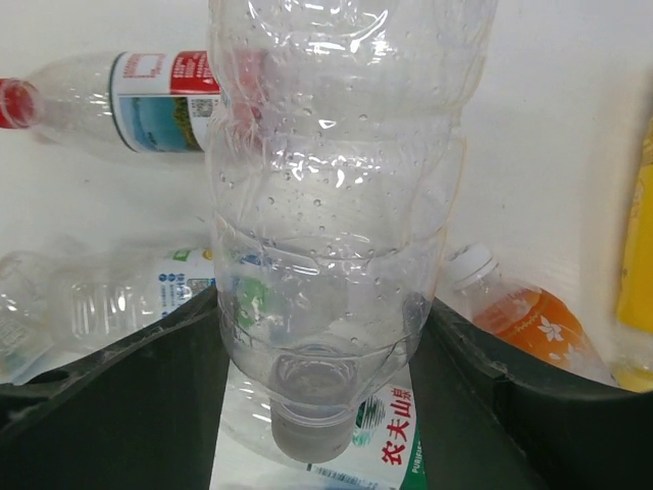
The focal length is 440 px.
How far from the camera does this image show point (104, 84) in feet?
0.843

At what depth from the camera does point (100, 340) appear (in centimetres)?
26.1

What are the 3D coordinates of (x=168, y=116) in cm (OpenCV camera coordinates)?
(-9.2, -7.5, 25.6)

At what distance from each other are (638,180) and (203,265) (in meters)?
0.266

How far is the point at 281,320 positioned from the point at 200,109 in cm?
18.8

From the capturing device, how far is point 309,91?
0.092 m

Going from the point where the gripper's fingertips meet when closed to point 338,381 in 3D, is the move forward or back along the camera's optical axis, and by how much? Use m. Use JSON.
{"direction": "back", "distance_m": 0.043}

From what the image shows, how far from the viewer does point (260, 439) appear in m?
0.264

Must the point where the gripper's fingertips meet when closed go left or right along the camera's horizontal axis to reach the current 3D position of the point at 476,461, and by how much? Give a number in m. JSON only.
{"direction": "right", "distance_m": 0.029}

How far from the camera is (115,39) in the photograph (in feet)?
1.046

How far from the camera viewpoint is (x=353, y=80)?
0.090 metres

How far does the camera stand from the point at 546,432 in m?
0.054

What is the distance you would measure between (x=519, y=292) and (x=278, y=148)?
0.219 metres

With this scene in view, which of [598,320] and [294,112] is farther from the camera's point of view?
[598,320]

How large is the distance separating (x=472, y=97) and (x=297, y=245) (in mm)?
251

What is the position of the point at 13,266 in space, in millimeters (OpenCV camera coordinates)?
(-198, 14, 277)

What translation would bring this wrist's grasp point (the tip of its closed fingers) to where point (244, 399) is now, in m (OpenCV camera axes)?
(-0.049, 0.078, 0.123)

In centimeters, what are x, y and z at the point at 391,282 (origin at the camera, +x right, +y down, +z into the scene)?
(1.4, 0.8, 9.8)

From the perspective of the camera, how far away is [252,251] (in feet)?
0.329

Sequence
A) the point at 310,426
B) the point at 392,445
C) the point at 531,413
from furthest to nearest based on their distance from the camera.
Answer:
the point at 392,445, the point at 310,426, the point at 531,413

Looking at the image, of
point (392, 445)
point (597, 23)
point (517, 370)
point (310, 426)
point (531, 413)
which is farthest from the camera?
point (597, 23)

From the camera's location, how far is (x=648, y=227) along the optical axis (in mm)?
254

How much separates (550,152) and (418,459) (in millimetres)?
214

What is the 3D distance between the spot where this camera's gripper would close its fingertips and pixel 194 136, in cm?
16.0

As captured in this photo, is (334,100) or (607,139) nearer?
(334,100)

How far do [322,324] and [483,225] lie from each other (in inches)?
9.03

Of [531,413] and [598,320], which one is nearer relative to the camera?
[531,413]
